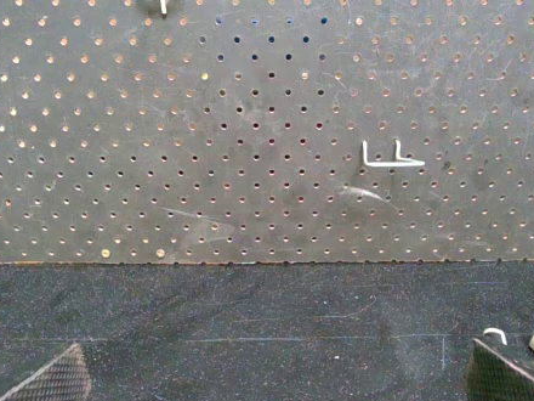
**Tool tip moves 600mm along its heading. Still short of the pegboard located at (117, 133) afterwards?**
no

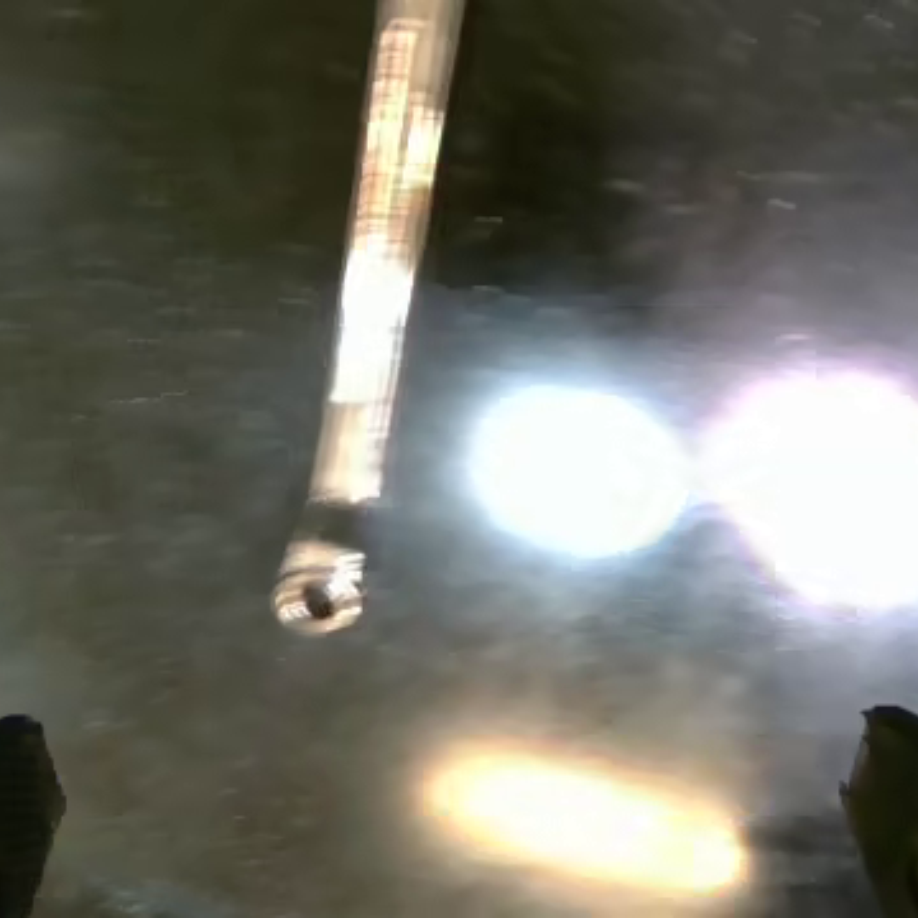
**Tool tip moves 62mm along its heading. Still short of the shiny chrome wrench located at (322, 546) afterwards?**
yes

